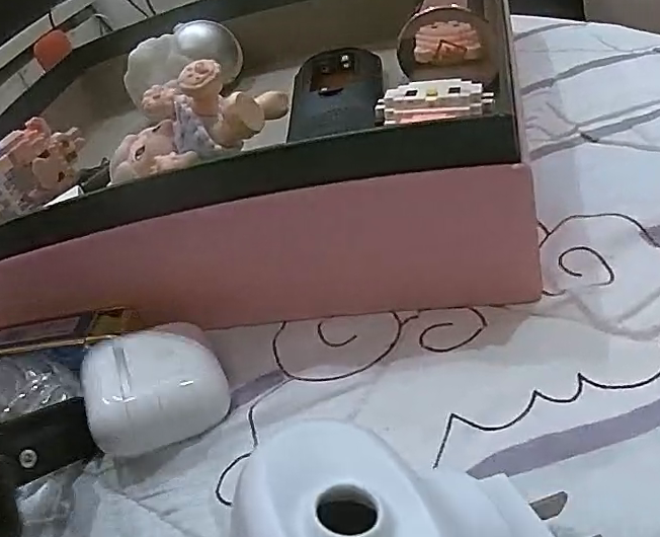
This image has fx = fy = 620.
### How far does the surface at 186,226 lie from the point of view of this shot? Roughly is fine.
It's about 18 cm away.

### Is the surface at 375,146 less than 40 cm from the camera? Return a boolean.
True

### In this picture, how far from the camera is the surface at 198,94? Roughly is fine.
23 cm, roughly.

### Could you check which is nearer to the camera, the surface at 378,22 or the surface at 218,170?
The nearer one is the surface at 218,170.

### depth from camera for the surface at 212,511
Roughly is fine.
Approximately 15 cm.

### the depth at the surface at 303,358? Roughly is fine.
18 cm.

